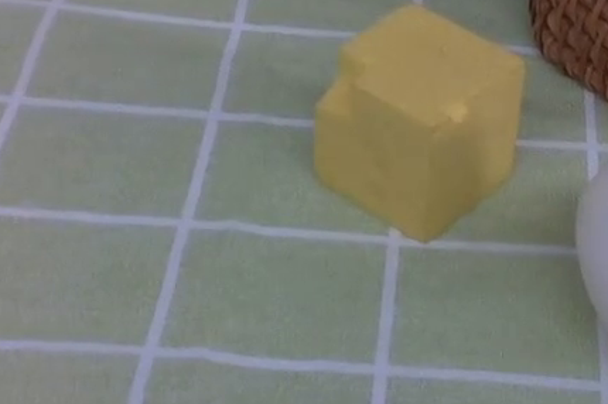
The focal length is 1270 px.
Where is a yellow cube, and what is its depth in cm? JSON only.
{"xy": [420, 108], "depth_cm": 26.7}
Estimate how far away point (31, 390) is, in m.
0.25
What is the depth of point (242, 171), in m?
0.30
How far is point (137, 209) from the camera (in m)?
0.29
